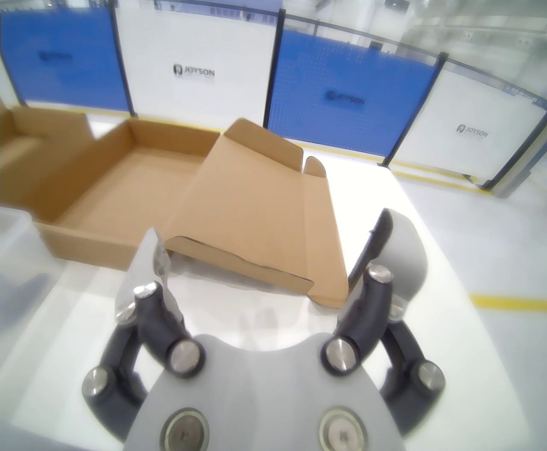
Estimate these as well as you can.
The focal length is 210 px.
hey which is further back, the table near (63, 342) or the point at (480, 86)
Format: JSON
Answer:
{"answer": "point at (480, 86)"}
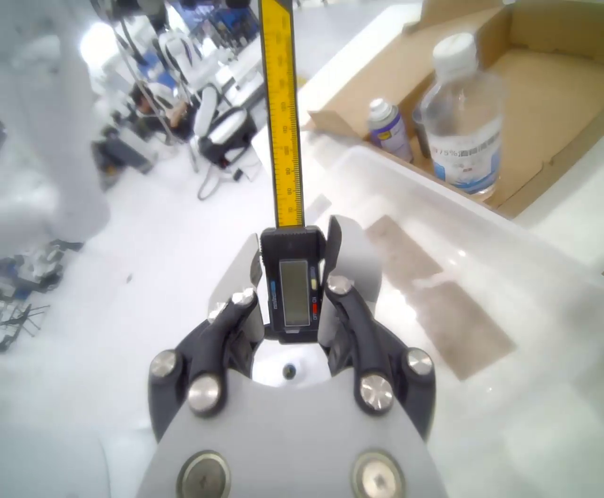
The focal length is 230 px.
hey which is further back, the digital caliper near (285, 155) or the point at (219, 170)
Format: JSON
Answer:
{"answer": "point at (219, 170)"}
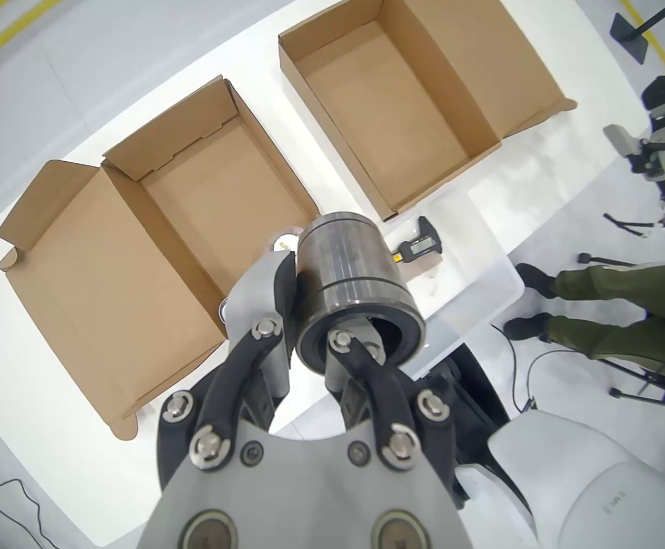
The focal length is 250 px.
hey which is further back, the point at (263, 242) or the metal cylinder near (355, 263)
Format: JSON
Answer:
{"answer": "point at (263, 242)"}
